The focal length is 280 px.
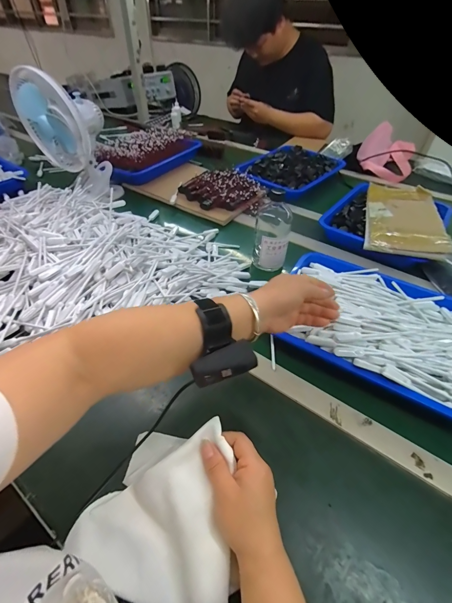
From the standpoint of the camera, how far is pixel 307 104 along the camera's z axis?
1.44m

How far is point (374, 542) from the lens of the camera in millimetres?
311

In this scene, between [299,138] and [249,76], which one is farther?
[249,76]

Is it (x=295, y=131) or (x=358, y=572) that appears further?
(x=295, y=131)

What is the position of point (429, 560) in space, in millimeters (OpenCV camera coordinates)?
(219, 278, 302)

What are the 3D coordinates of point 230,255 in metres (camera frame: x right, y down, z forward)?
(0.011, -0.110, 0.673)

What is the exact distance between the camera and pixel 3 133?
107.3 cm

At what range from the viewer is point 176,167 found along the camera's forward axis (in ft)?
3.29

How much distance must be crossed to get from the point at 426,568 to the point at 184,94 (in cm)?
242.3

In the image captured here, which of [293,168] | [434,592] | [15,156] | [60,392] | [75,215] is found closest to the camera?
[60,392]

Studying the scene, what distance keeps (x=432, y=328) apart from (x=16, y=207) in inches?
39.03

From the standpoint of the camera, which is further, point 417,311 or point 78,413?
point 417,311

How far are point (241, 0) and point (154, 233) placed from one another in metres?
1.19

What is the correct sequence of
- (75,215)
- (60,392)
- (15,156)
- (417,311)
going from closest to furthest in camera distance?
(60,392)
(417,311)
(75,215)
(15,156)

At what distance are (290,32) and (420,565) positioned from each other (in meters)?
1.73

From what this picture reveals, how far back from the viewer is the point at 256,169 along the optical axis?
0.99 metres

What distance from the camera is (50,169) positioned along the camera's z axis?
41.01 inches

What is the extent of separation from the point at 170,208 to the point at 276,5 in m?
1.11

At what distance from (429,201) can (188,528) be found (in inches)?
35.19

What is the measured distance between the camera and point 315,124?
4.397 feet

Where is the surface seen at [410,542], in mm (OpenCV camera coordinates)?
(205, 267, 313)

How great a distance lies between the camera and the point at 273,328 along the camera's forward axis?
37.1 centimetres

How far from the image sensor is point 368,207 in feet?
2.42
